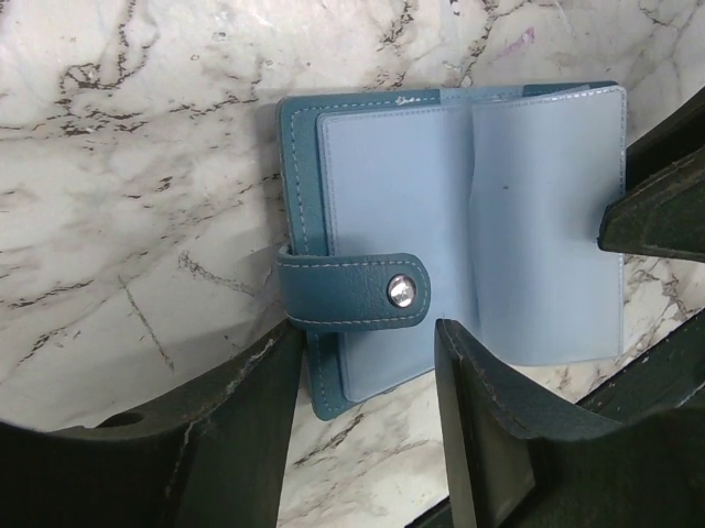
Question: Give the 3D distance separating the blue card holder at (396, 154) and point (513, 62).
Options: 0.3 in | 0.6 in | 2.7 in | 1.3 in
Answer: 2.7 in

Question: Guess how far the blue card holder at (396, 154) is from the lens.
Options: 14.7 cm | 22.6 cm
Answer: 14.7 cm

